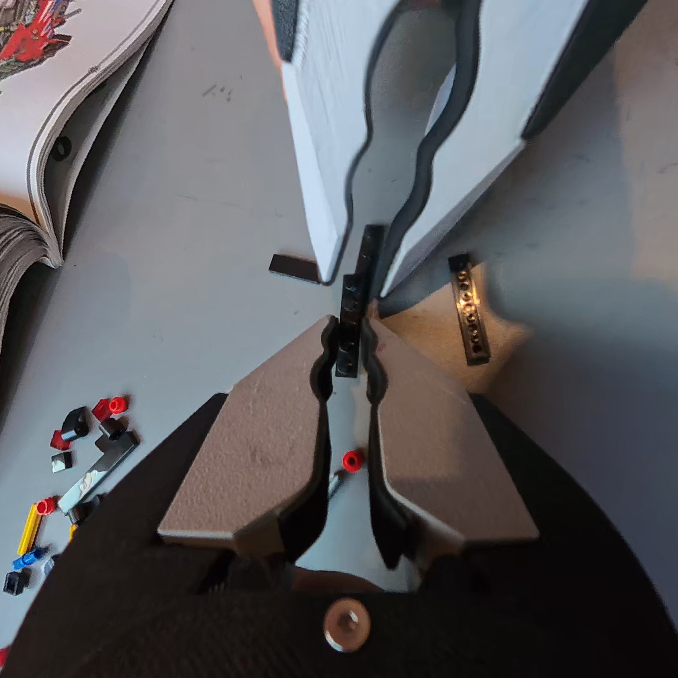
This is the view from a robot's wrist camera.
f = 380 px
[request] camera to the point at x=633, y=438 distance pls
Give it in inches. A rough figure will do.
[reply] 5 inches
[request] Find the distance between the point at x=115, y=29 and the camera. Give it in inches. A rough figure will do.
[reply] 9 inches
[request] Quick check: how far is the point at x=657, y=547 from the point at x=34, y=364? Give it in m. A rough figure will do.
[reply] 0.27 metres
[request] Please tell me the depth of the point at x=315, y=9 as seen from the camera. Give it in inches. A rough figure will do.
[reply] 4 inches
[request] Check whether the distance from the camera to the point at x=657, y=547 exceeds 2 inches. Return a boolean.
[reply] true
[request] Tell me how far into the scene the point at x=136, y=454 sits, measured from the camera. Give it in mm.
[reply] 174 millimetres
